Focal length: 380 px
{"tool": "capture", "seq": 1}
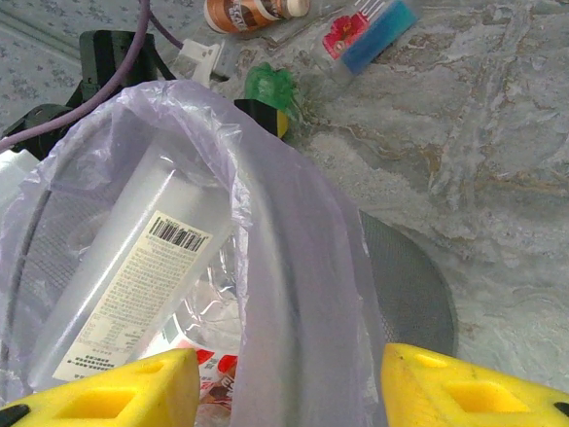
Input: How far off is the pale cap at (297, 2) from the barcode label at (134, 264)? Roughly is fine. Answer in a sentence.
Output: The actual distance between the barcode label at (134, 264) and the pale cap at (297, 2) is close to 45 cm.
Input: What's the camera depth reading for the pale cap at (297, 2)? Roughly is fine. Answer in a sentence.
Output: In camera coordinates, the pale cap at (297, 2) has a depth of 51 cm.
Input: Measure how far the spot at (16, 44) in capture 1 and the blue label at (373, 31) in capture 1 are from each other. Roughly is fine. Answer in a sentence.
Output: Measured in 3D, the distance from the spot at (16, 44) in capture 1 to the blue label at (373, 31) in capture 1 is 75 cm.
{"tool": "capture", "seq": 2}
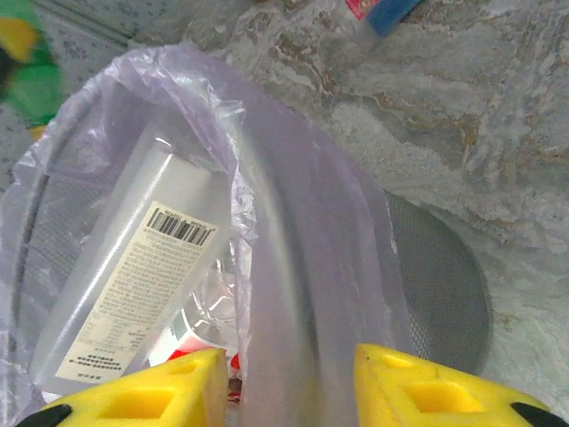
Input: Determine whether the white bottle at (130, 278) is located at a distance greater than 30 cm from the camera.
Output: No.
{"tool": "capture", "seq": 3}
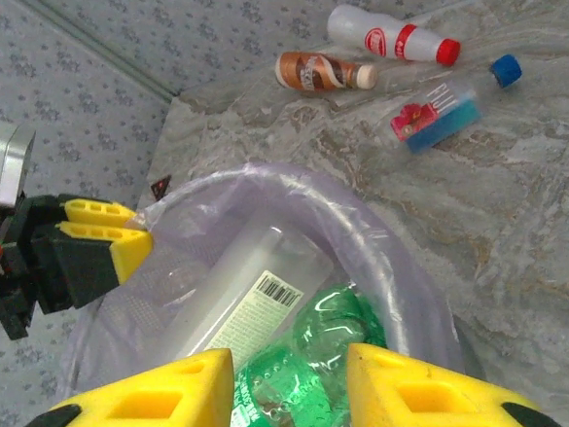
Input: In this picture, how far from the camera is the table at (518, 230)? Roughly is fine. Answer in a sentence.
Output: From the lens, the table at (518, 230) is about 39 cm away.
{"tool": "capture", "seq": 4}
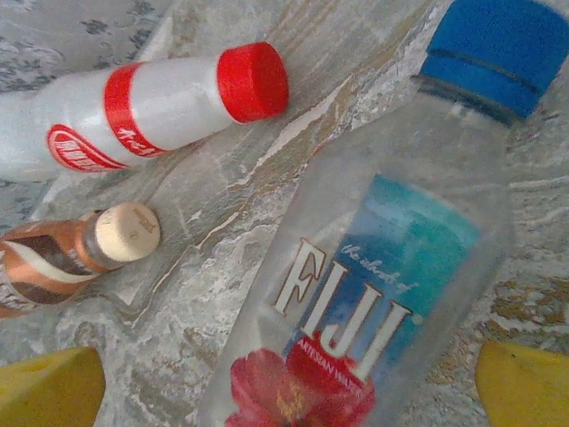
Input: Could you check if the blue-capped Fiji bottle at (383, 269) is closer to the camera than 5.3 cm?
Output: No.
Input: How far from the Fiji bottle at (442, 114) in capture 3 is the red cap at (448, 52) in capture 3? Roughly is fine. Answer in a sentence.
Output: The distance from the red cap at (448, 52) in capture 3 to the Fiji bottle at (442, 114) in capture 3 is 11 cm.
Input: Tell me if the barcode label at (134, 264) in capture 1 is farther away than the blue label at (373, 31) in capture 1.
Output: No.
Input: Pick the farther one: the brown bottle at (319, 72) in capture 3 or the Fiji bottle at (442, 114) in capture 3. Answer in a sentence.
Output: Between the Fiji bottle at (442, 114) in capture 3 and the brown bottle at (319, 72) in capture 3, the one that lies farther from the camera is the brown bottle.
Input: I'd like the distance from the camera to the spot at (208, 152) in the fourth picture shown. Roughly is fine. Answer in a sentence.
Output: Judging by eye, the spot at (208, 152) in the fourth picture shown is 20 cm from the camera.
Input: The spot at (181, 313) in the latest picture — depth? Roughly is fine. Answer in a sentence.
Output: Measured from the camera, the spot at (181, 313) in the latest picture is 22 cm away.
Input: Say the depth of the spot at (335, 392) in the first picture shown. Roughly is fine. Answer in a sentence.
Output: The camera is separated from the spot at (335, 392) in the first picture shown by 12 cm.
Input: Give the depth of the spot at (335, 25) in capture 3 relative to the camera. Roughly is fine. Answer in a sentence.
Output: The estimated depth of the spot at (335, 25) in capture 3 from the camera is 58 cm.
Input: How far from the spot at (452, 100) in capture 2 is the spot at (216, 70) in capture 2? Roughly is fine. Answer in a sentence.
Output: Measured in 3D, the distance from the spot at (216, 70) in capture 2 to the spot at (452, 100) in capture 2 is 30 cm.
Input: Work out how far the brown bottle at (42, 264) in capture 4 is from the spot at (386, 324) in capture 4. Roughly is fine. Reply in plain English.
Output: Straight-line distance, the brown bottle at (42, 264) in capture 4 to the spot at (386, 324) in capture 4: 21 cm.
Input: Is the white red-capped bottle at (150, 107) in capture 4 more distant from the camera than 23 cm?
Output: No.
